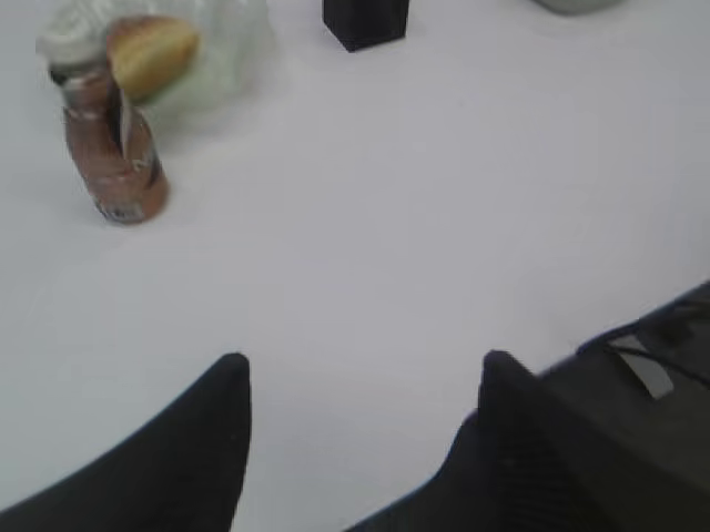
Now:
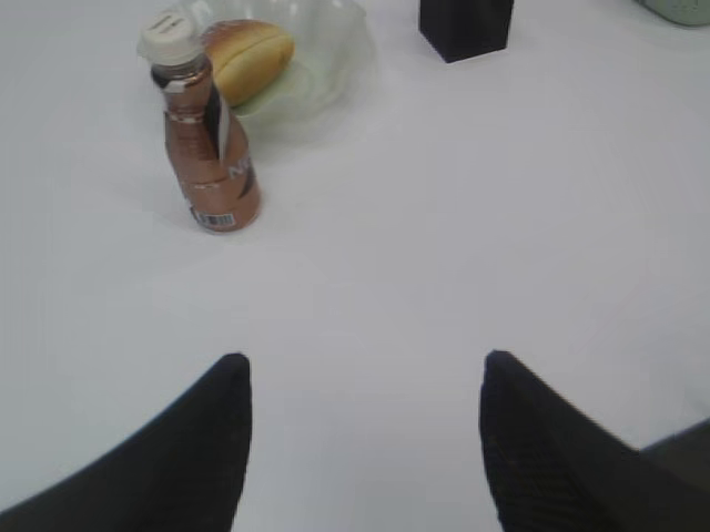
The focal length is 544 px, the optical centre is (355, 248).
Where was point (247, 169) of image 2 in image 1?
[153, 160]
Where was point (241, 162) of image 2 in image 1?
[145, 154]
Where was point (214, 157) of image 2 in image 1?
[117, 152]
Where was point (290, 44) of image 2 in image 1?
[194, 38]
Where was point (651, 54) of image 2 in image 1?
[534, 44]
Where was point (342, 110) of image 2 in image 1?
[248, 101]
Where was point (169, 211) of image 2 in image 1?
[75, 206]
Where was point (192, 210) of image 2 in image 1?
[97, 204]
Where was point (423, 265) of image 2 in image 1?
[330, 246]
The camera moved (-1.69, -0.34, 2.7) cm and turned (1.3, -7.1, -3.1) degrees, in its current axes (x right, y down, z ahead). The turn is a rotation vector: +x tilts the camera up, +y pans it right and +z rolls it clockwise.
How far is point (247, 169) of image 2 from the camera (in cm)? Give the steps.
In image 1: (153, 160)
Lens distortion: small
Corrected for the turn = (153, 160) rotated by (-1.3, 7.1, 3.1) degrees = (232, 167)
Shift in x = 232 - 247 = -15 px
Pixels from centre = 232 - 355 = -123 px
Depth = (focal length * move right - pixels from centre * move ahead) / shift = (544 * (-1.69) - (-123) * 2.7) / (-15) = (-919.36 - (-332.1)) / (-15) = -587.26 / (-15) = 39.2 cm
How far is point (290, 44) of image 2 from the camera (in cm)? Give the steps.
In image 1: (194, 38)
Lens distortion: small
Corrected for the turn = (194, 38) rotated by (-1.3, 7.1, 3.1) degrees = (277, 51)
Shift in x = 277 - 290 = -13 px
Pixels from centre = 277 - 355 = -78 px
Depth = (focal length * move right - pixels from centre * move ahead) / shift = (544 * (-1.69) - (-78) * 2.7) / (-13) = (-919.36 - (-210.6)) / (-13) = -708.76 / (-13) = 54.5 cm
